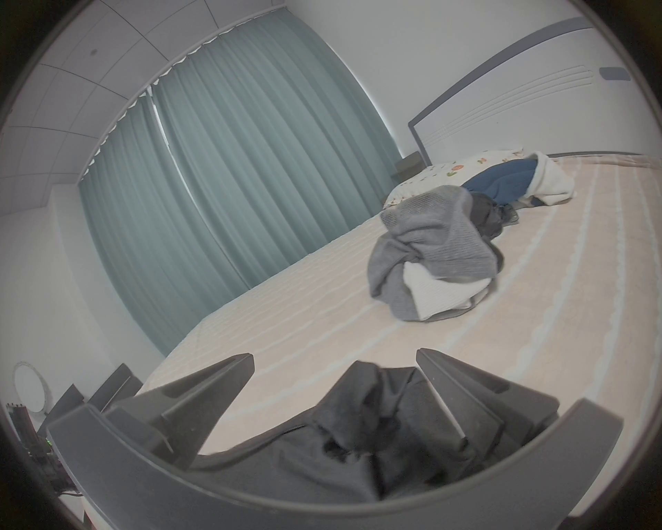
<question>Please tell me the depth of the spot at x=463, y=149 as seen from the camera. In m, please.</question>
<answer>0.713 m</answer>
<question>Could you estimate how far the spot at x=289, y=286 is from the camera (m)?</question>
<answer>0.705 m</answer>
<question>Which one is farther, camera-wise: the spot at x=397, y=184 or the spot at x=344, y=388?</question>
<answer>The spot at x=397, y=184</answer>
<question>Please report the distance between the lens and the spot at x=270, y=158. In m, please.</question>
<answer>1.219 m</answer>
